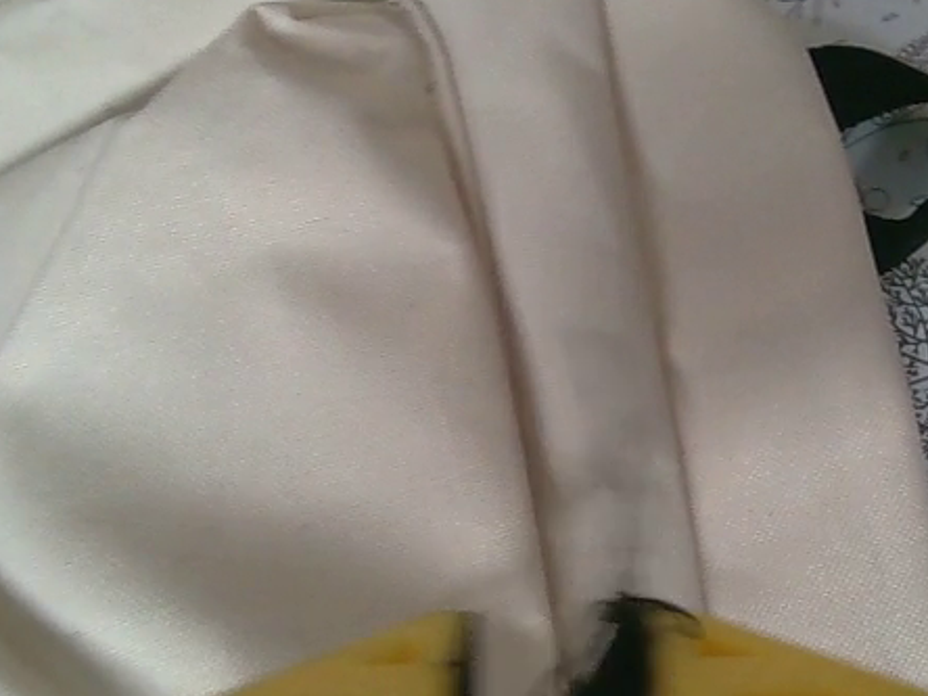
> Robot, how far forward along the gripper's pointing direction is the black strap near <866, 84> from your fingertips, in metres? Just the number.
0.120
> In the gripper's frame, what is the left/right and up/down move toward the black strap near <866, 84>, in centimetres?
right 7.2, up 4.6
